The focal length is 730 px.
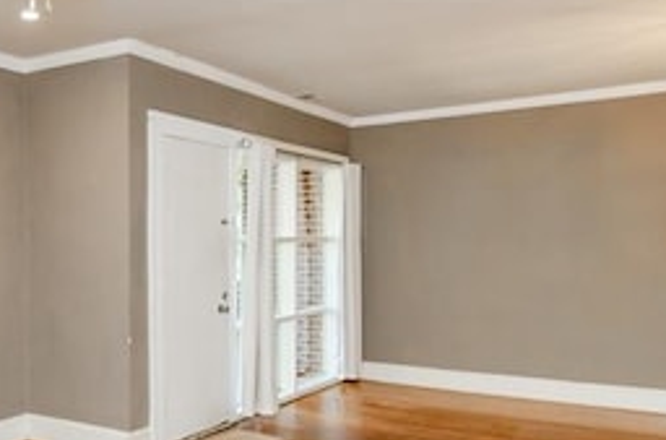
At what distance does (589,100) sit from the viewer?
6.99 meters

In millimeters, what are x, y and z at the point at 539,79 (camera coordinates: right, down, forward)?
(1496, -1083, 6367)

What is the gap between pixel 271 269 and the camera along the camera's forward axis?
5932 mm

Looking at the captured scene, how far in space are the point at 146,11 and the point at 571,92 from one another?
4169 mm

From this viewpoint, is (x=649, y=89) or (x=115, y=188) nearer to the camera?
(x=115, y=188)

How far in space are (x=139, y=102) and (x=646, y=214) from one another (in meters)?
4.34

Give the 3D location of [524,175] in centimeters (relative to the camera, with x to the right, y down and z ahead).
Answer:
(157, -38, 720)

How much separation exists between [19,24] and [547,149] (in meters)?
4.76

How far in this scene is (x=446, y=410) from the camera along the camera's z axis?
254 inches

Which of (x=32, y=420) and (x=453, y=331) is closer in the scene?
(x=32, y=420)

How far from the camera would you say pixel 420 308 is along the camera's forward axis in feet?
24.7

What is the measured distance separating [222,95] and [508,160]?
292 centimetres

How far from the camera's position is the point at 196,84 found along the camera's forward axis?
17.1 feet

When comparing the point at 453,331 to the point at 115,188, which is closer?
the point at 115,188

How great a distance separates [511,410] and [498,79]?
268 cm

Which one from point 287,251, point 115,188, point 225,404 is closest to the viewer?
point 115,188

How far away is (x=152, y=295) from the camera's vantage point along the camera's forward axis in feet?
15.4

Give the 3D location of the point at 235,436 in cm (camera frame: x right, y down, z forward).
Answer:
(-71, 153, 516)

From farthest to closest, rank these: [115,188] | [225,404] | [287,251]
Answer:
[287,251] > [225,404] > [115,188]

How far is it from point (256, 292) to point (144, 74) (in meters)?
1.95

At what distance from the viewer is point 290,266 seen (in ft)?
22.1

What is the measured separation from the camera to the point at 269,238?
5851 mm

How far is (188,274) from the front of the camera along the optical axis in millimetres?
5023
